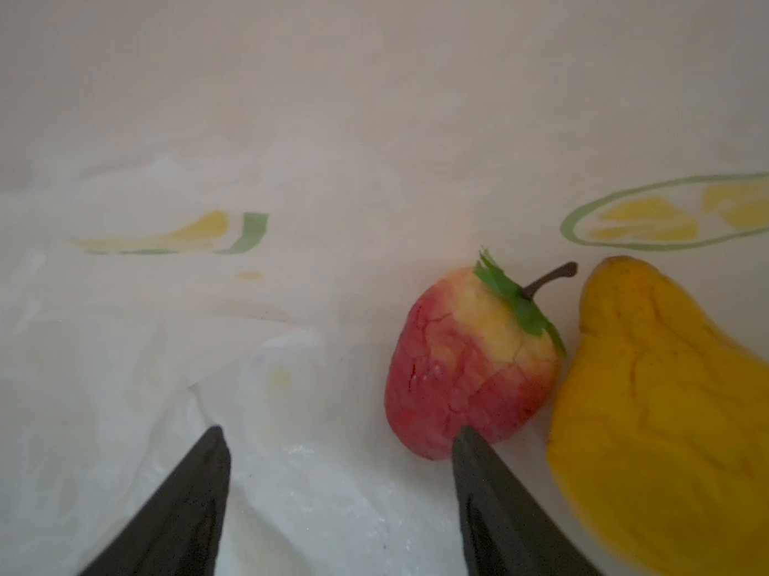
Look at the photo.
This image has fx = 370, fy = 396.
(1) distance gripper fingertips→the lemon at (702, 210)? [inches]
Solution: Something like 7.0 inches.
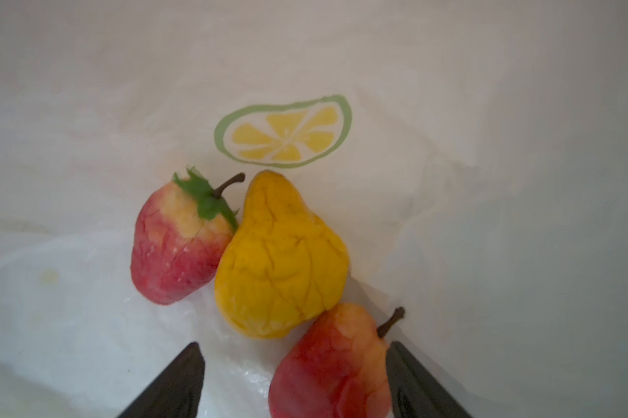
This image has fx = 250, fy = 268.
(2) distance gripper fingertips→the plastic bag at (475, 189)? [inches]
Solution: Something like 6.9 inches.
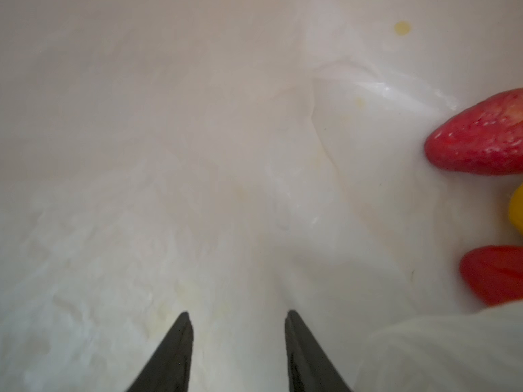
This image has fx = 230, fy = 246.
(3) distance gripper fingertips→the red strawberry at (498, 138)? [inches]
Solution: Something like 7.4 inches.
